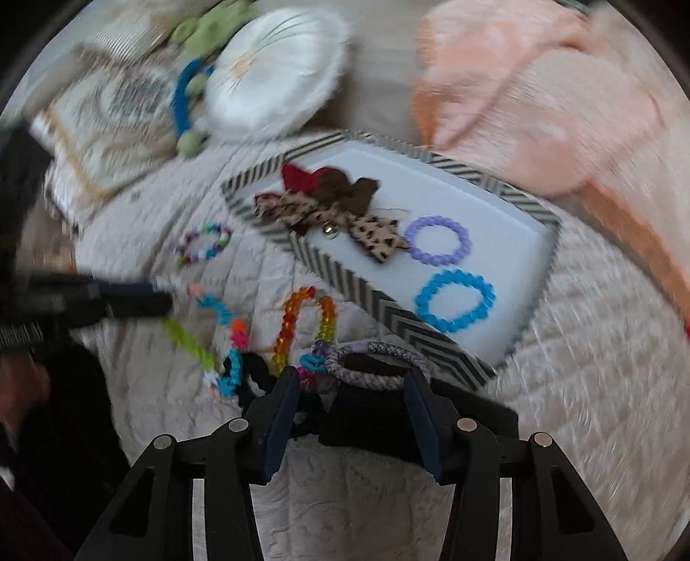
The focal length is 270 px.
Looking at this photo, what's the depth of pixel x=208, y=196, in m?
The distance between the lens and pixel x=208, y=196 is 0.325 metres.

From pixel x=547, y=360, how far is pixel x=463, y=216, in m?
The real-world distance between pixel x=547, y=360 and pixel x=463, y=216 is approximately 0.175 metres.

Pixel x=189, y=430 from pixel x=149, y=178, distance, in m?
The estimated distance from pixel x=149, y=178 to pixel x=189, y=430 is 0.591 metres.

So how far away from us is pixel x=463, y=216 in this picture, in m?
Relative to the camera, pixel x=463, y=216 sits at a depth of 0.262 metres.

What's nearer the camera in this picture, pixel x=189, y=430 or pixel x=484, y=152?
For pixel x=189, y=430 versus pixel x=484, y=152, closer to the camera is pixel x=189, y=430.

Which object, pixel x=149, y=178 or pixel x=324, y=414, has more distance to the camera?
Of pixel x=149, y=178 and pixel x=324, y=414, the more distant from the viewpoint is pixel x=149, y=178.

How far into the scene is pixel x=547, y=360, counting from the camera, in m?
In this image, the depth of pixel x=547, y=360 is roughly 0.165 metres.

